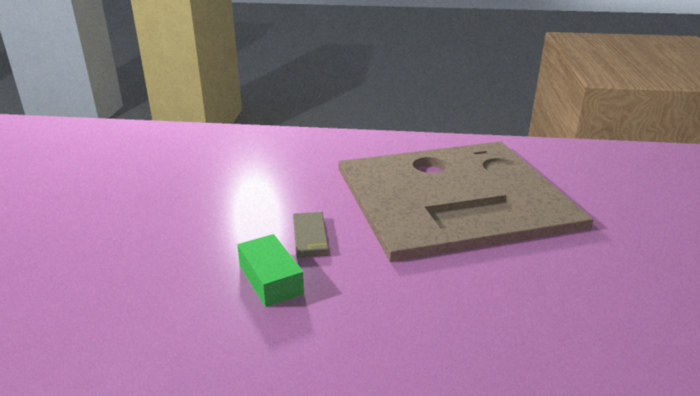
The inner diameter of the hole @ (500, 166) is 4 centimetres.
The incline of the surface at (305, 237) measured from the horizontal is 0°.
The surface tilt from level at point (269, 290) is 90°.
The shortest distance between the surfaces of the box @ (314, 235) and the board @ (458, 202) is 4 centimetres.
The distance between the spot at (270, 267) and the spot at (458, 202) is 19 centimetres.
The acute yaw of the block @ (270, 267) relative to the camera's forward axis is 29°.
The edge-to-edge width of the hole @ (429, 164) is 3 centimetres.
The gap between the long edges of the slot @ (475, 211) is 4 centimetres.
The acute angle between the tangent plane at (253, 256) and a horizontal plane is 0°.
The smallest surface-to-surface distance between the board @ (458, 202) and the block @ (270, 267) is 7 centimetres.
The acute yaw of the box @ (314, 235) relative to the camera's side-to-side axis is 83°.
